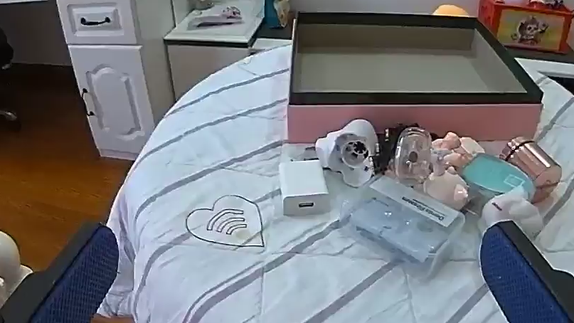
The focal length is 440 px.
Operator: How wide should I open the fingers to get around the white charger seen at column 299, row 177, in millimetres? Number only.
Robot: 39
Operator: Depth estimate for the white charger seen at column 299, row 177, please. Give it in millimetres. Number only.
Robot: 383
